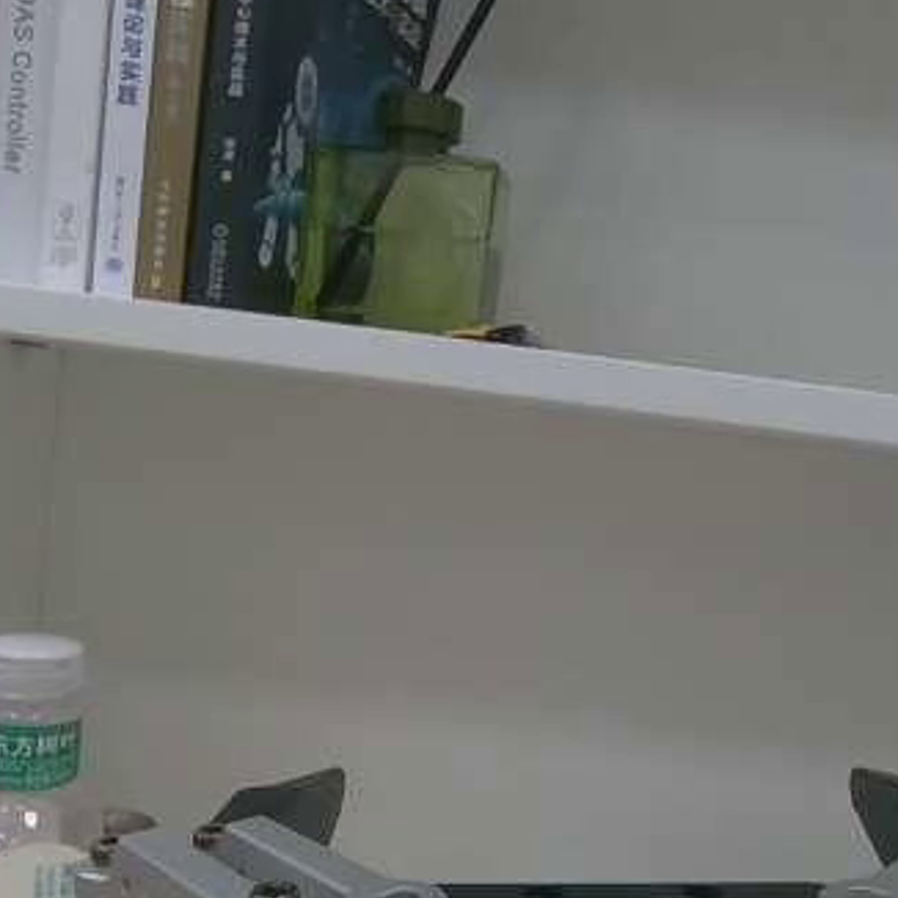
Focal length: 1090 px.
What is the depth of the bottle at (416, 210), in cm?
51.2
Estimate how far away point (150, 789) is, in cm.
66.7
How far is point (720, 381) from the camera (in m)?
0.396
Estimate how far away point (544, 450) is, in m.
0.640
